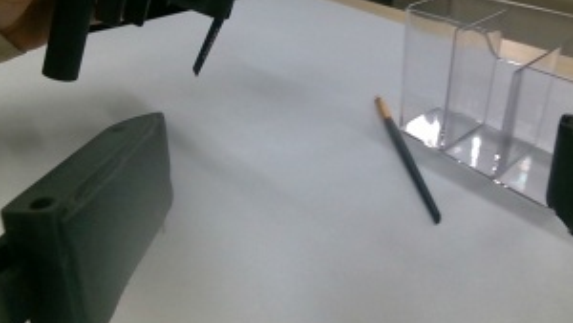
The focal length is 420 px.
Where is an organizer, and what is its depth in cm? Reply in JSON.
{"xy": [512, 64], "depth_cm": 23.5}
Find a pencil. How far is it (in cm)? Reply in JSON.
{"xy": [392, 127], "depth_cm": 32.7}
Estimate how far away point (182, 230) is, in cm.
25.0
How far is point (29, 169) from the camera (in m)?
0.303
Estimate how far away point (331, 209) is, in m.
0.261
